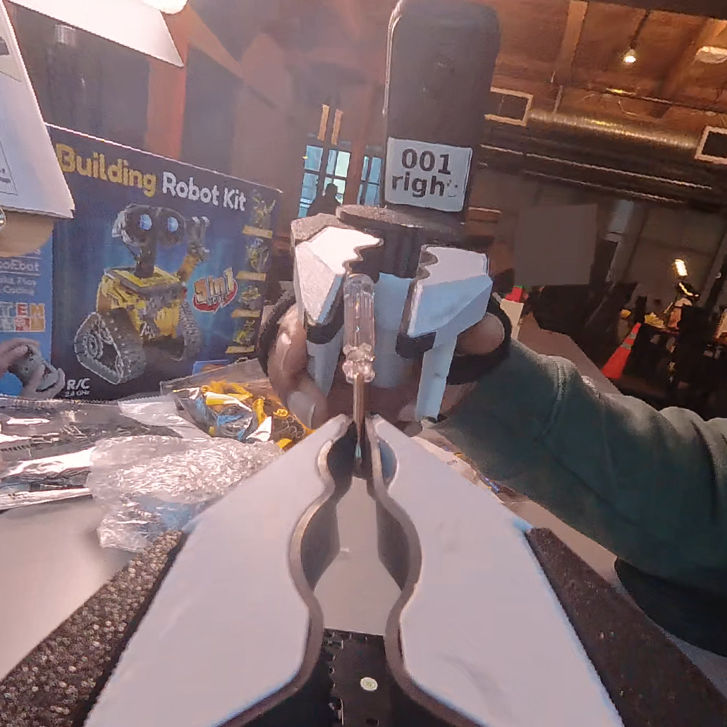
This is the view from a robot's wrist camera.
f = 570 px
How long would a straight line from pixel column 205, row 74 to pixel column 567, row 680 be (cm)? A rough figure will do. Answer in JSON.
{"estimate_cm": 80}
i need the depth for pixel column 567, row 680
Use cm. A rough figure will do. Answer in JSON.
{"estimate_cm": 6}
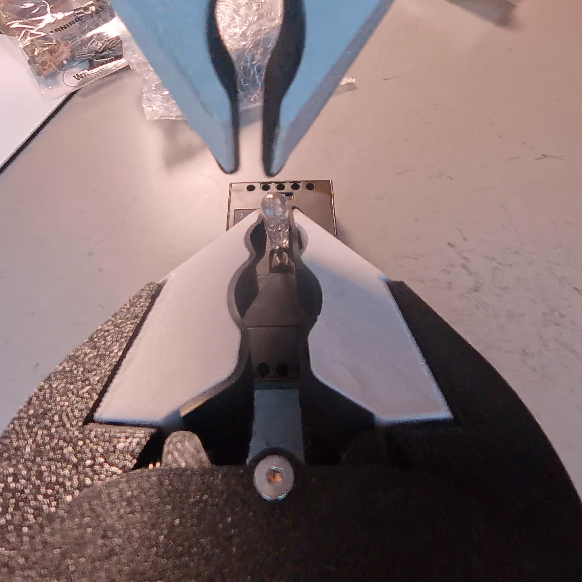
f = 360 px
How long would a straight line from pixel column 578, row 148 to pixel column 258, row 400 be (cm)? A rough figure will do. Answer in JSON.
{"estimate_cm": 26}
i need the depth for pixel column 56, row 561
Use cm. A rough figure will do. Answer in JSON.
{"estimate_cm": 5}
